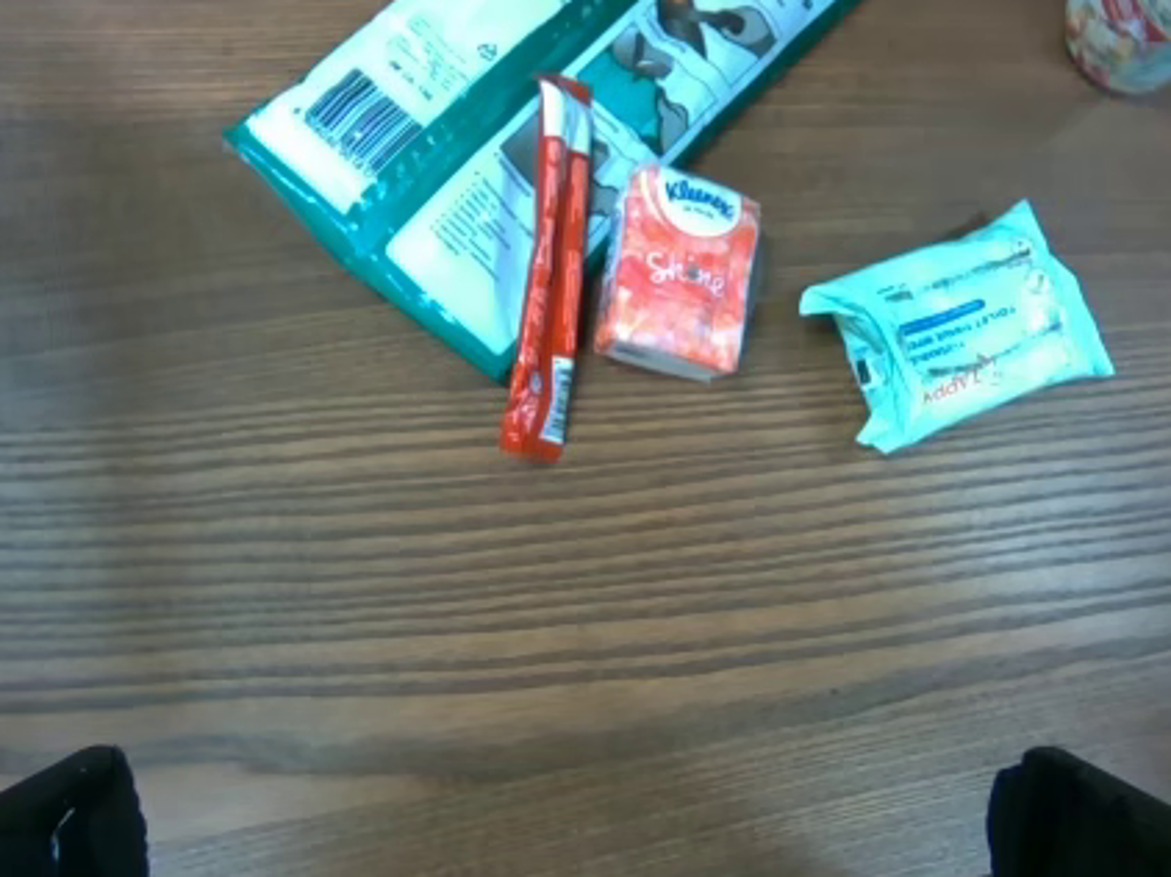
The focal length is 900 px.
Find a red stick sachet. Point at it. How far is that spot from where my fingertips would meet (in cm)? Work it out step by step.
Where the fingertips would meet: pixel (570, 795), depth ≈ 9.5 cm
Red stick sachet: pixel (542, 373), depth ≈ 34.0 cm
Ahead = object depth - fingertip depth = 34.0 - 9.5 = 24.5 cm
Right of the fingertips ≈ -1.3 cm
Down from the fingertips ≈ -7.3 cm
Distance = √(ahead² + right² + down²) = √(24.5² + (-1.3)² + (-7.3)²) = 25.6 cm
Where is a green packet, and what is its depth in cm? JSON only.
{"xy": [395, 142], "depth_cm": 34.6}
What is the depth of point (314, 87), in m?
0.34
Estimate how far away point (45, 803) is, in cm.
8.0
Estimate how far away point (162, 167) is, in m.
0.35
